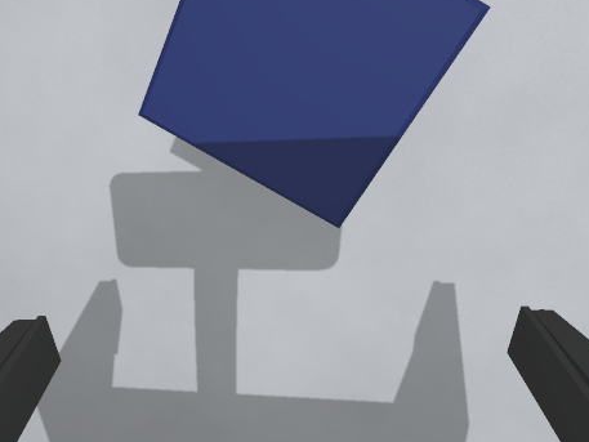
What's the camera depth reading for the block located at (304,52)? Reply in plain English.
The range from the camera to the block located at (304,52) is 7.9 centimetres.
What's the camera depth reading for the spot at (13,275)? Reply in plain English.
The range from the camera to the spot at (13,275) is 17.4 centimetres.
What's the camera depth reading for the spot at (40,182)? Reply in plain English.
The range from the camera to the spot at (40,182) is 15.4 centimetres.
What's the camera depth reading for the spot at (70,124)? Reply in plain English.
The range from the camera to the spot at (70,124) is 14.3 centimetres.
